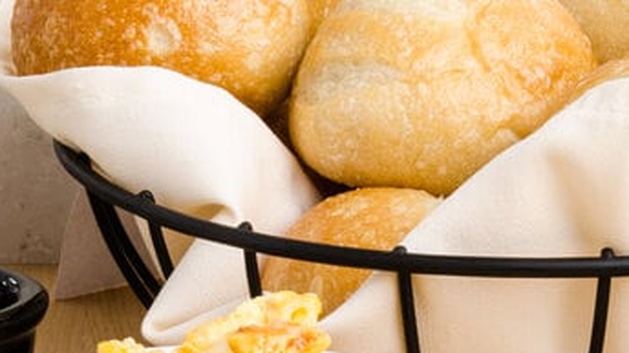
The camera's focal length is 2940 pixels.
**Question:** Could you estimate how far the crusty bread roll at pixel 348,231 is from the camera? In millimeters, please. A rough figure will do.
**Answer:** 667 mm

